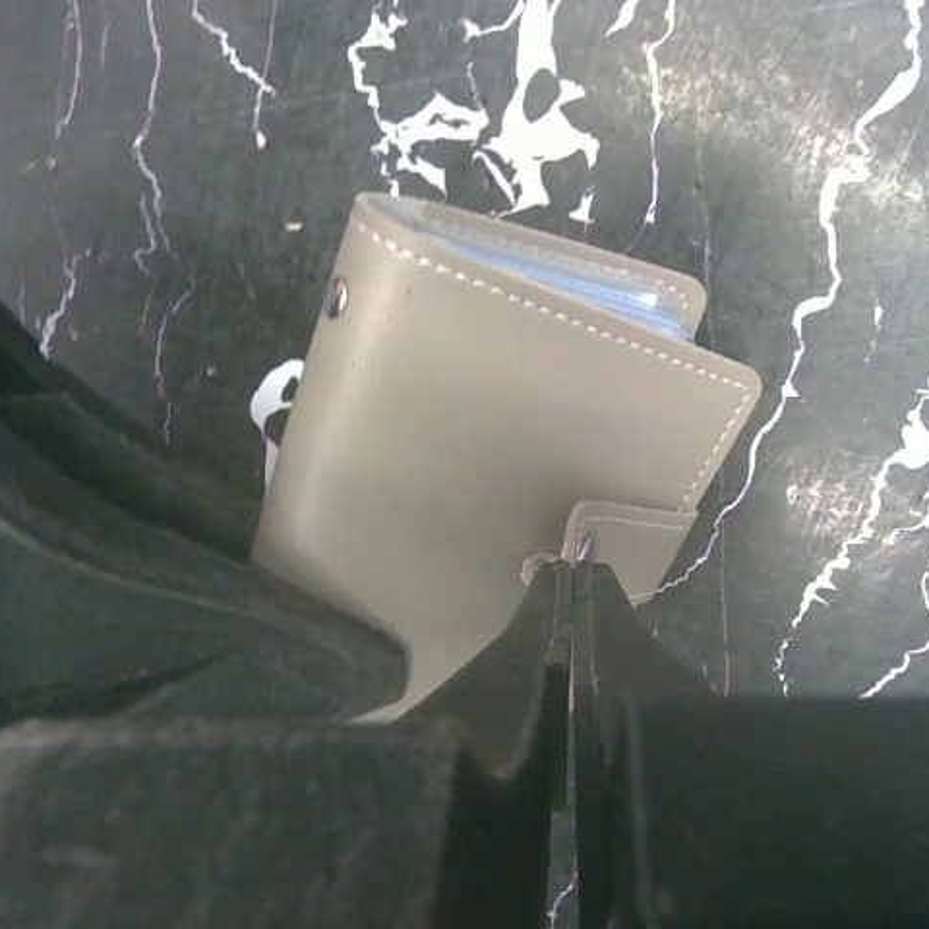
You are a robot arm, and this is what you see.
**Question:** How big is the sideways gap from the hand to the card holder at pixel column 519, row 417, and which way? Answer in cm.
**Answer:** left 0.9

**Question:** Quick check: fingertips to the card holder, along the approach axis, how far? Answer in cm. Just the number.
**Answer:** 2.2

